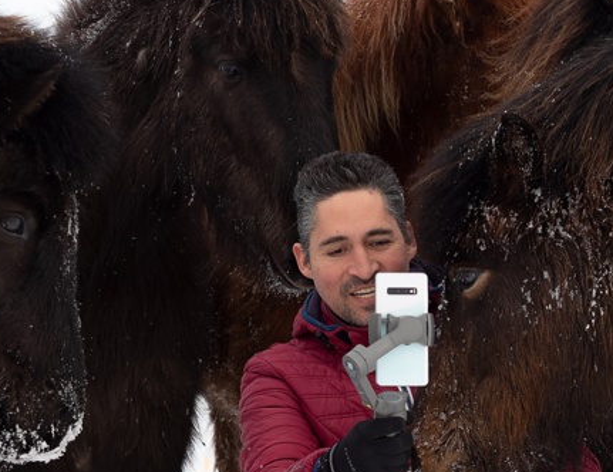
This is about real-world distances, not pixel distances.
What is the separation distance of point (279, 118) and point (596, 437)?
182 cm

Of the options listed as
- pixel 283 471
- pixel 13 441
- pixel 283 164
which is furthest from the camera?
pixel 283 164

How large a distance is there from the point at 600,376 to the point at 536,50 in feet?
5.18

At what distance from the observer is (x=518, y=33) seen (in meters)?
5.41

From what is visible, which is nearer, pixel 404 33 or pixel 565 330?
pixel 565 330

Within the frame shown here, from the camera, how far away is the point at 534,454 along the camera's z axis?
11.2 feet

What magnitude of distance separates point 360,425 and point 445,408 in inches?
24.2

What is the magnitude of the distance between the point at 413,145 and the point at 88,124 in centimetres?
230

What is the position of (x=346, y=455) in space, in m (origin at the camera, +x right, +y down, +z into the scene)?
(0.09, 0.48, 2.84)

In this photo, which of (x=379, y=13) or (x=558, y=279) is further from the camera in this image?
(x=379, y=13)

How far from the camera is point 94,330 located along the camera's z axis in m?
5.08

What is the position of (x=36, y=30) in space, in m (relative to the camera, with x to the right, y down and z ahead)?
(-0.93, -0.70, 4.40)

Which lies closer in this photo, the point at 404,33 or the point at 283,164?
the point at 283,164

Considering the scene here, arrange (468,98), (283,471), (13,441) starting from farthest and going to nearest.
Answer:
(468,98), (13,441), (283,471)

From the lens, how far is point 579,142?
3.48 metres

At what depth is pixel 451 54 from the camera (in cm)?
611

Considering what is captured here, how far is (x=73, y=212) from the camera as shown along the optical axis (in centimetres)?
427

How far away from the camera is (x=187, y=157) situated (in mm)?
5012

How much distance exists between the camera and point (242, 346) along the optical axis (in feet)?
19.3

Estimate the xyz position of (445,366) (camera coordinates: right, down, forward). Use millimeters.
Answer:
(364, 340, 3415)

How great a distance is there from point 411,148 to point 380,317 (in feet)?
11.0

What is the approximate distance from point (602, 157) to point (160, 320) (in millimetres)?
2268

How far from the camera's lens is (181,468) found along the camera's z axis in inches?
207
